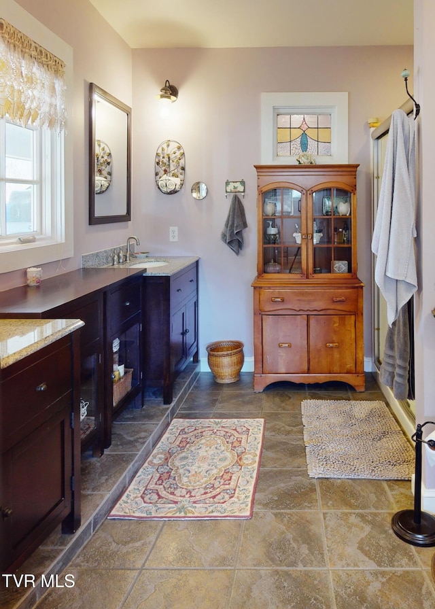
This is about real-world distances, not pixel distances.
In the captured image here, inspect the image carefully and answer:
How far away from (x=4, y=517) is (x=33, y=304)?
88 cm

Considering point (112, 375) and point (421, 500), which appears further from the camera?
point (112, 375)

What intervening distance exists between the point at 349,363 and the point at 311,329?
380 mm

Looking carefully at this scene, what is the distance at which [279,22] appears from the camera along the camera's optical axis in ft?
12.1

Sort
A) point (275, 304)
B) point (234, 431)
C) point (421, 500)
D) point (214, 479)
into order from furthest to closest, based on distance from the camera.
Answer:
point (275, 304) > point (234, 431) > point (214, 479) > point (421, 500)

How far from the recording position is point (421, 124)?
2.11 m

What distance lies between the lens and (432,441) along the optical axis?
6.17ft

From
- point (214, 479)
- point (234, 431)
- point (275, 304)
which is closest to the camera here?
point (214, 479)

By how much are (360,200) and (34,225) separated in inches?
102

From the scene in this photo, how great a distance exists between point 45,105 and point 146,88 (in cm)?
186

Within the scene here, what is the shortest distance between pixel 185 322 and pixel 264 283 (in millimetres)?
654

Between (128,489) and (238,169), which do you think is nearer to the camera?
(128,489)

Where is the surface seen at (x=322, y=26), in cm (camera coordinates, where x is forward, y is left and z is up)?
(374, -76, 200)

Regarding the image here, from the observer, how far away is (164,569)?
1876 mm

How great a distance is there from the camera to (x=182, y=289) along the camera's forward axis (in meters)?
3.76

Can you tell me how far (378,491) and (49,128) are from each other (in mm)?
2401

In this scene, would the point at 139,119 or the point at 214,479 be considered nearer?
the point at 214,479

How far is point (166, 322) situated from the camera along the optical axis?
11.0ft

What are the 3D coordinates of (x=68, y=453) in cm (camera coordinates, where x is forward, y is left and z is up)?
(184, 52, -52)

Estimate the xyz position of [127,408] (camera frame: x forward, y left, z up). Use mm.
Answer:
(3322, 575, -662)

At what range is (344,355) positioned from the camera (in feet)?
12.7

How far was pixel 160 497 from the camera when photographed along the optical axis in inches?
94.0

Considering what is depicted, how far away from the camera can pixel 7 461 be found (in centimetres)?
144
